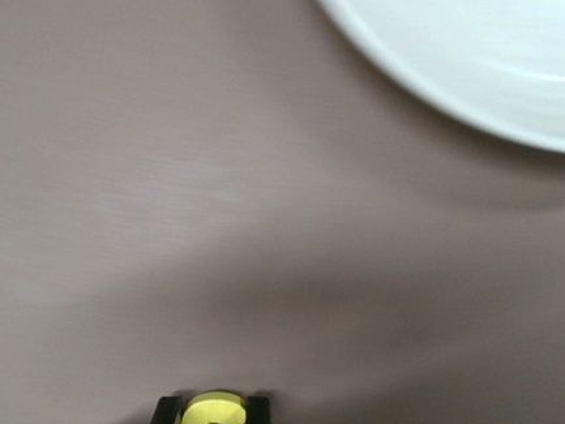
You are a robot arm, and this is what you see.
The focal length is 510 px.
depth of the spot at pixel (504, 191) (mm)	169
depth of the spot at pixel (309, 212) (mm)	165
depth of the spot at pixel (337, 251) (mm)	165
depth of the spot at pixel (230, 419) (mm)	146
depth of the spot at pixel (317, 82) (mm)	168
depth of the spot at pixel (329, 362) (mm)	162
the spot at pixel (272, 222) depth (mm)	164
